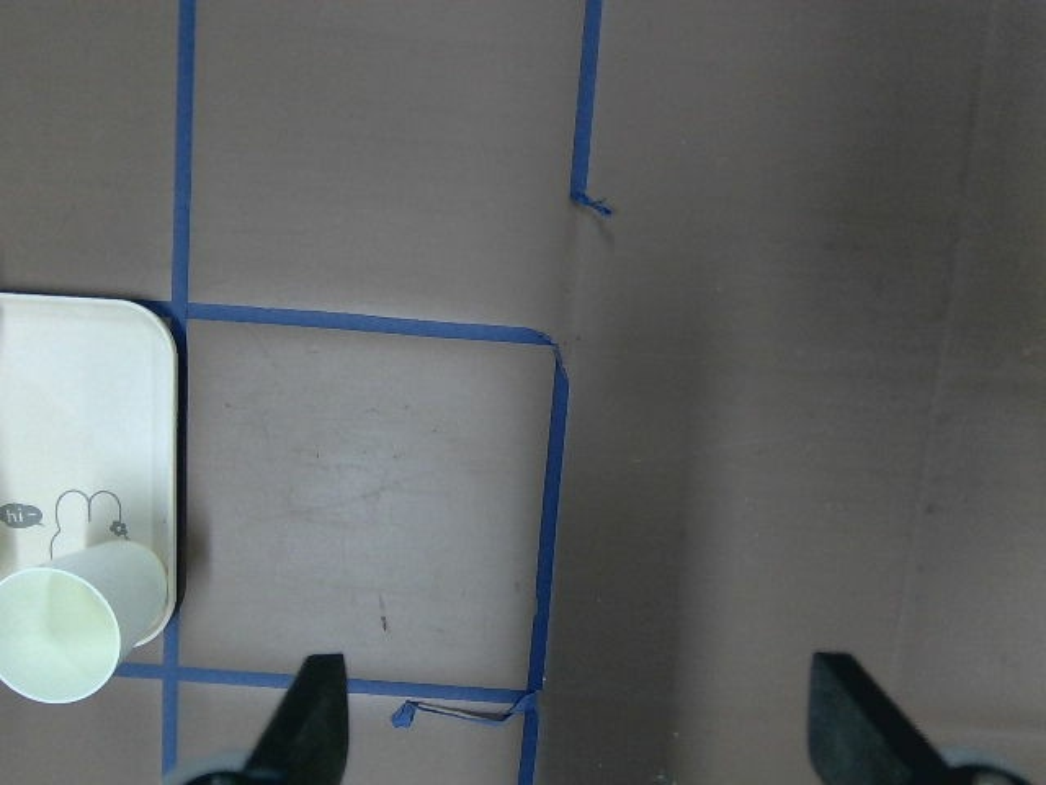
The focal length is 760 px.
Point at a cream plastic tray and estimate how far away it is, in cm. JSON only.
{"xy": [89, 367], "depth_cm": 47.4}
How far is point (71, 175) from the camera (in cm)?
46.0
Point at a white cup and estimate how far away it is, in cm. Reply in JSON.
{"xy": [77, 612], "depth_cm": 47.9}
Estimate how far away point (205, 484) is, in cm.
48.6
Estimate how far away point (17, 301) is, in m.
0.468
